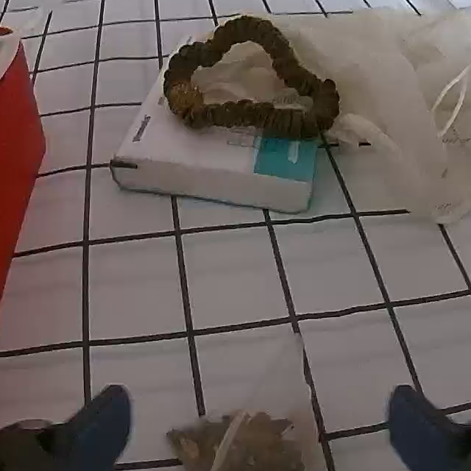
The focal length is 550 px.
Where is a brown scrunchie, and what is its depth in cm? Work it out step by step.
Pixel: (283, 124)
Endpoints: (167, 66), (334, 84)
Apparent size = sqrt((334 - 167)^2 + (84 - 66)^2) = 168 px
Physical size: about 7.7 cm
Depth = focal length * physical size / apparent size = 550 * 7.7 / 168 = 25.2 cm
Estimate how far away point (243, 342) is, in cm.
20.2
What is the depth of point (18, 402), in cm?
18.1
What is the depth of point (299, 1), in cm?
37.6
